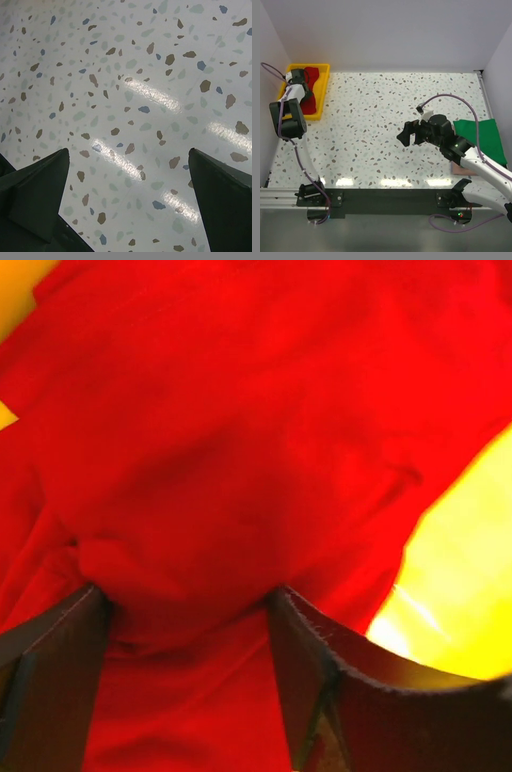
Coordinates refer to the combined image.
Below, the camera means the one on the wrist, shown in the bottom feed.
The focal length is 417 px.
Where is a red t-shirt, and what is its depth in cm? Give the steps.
Location: (214, 452)
Opposite edges: (25, 319), (398, 572)
Apparent size = sqrt((398 - 25)^2 + (572 - 319)^2) = 451 px
Real size ≈ 15.4 cm
Depth = focal length * real size / apparent size = 417 * 15.4 / 451 = 14.2 cm
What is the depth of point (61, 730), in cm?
9.4
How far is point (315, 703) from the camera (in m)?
0.080
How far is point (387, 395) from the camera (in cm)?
13.6
